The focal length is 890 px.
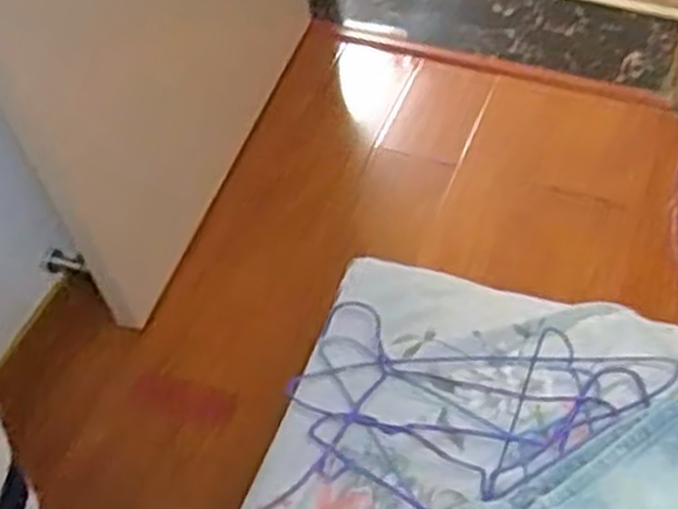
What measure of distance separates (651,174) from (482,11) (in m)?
0.600

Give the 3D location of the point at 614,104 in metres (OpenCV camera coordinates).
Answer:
(0.552, -0.300, 1.738)

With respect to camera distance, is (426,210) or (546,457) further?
(426,210)

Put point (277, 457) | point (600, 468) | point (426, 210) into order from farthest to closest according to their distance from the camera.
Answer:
point (426, 210)
point (277, 457)
point (600, 468)

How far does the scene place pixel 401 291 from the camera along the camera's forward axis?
944 mm

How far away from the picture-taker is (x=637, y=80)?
1.844m

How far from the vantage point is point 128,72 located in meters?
2.282

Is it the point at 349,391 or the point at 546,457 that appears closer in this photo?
the point at 546,457

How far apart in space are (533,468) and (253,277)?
105.1 cm

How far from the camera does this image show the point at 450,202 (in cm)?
178.5

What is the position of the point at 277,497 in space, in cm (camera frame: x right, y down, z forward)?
(-5.3, 22.0, 80.7)

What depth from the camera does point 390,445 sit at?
31.88 inches

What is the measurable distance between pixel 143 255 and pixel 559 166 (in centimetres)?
113.0

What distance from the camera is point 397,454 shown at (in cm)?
80.4

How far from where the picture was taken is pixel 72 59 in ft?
7.369

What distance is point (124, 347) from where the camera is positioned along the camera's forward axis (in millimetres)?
1562

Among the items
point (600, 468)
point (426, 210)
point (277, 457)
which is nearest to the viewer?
point (600, 468)

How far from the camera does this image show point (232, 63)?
2.322 meters

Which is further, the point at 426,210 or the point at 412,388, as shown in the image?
the point at 426,210

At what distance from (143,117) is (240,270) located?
28.73 inches

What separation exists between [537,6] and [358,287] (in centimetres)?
124.3

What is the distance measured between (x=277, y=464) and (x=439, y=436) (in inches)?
6.01

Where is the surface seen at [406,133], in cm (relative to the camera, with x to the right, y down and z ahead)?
(15.1, -26.0, 193.0)
